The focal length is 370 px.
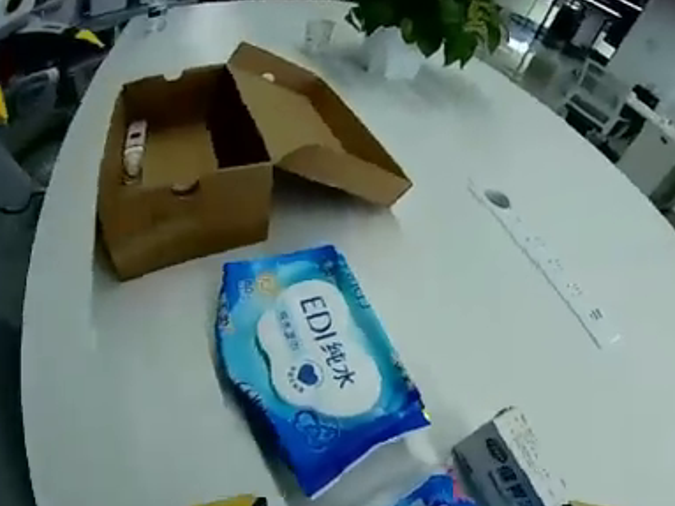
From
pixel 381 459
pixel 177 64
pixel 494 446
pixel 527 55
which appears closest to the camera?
pixel 494 446

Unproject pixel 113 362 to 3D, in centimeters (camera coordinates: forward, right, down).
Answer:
(25.9, -18.9, 7.6)

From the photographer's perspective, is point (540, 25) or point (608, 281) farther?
point (540, 25)

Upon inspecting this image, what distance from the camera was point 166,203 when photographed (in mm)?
283

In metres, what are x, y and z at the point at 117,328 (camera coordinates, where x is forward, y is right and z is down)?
(0.281, -0.195, 0.053)

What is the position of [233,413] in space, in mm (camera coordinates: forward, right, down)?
(248, -80, 112)

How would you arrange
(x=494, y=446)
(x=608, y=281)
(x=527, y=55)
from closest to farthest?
(x=494, y=446)
(x=608, y=281)
(x=527, y=55)

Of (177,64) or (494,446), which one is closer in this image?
(494,446)

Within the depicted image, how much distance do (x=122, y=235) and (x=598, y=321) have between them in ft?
1.689

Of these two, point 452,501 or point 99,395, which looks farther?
point 99,395

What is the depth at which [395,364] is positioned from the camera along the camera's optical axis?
0.830ft

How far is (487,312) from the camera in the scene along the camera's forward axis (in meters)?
0.349

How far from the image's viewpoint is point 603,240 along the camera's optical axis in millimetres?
500

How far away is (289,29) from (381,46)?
446 mm

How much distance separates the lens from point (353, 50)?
0.898 metres

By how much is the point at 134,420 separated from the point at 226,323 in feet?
0.344

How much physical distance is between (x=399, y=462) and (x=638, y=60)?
18.971ft

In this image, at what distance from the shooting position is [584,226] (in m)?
0.511

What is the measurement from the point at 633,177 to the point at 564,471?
10.098ft

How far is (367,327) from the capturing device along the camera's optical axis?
0.890 ft

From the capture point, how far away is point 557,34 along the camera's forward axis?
4.400 m

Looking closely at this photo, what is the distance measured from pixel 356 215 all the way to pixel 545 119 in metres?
0.769

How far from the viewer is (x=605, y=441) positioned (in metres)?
0.258
